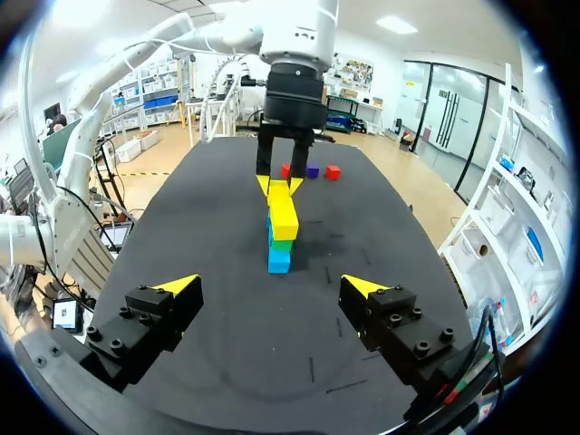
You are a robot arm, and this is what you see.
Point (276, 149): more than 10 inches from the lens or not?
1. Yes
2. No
1
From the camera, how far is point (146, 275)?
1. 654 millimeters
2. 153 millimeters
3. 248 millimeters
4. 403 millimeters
3
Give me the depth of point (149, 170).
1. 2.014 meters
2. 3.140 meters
1
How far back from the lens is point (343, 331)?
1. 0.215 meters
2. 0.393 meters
1
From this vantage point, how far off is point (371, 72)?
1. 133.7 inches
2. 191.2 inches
1
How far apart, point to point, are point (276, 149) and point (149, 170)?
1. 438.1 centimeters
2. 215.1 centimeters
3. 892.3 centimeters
2
